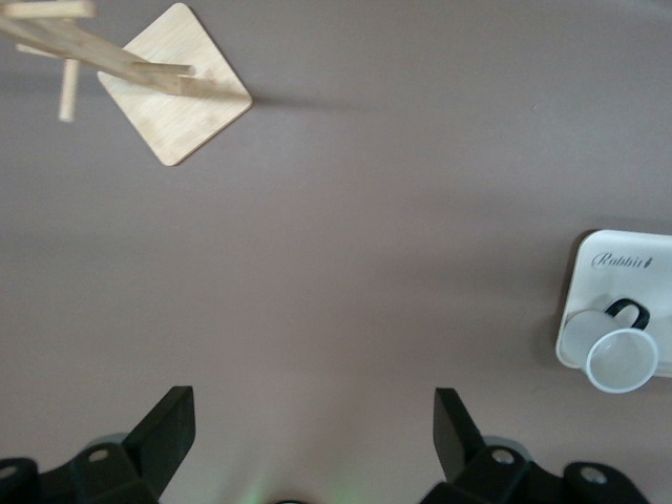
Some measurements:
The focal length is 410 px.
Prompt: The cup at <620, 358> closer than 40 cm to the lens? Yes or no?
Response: no

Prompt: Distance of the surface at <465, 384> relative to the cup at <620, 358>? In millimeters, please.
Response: About 225 mm, straight-line.

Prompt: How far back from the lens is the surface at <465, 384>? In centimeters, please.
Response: That's 66 cm.

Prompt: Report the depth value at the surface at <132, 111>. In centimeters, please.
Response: 57 cm.

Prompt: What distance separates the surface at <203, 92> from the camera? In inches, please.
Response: It's roughly 22 in from the lens.

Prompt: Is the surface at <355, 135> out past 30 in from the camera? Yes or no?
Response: no

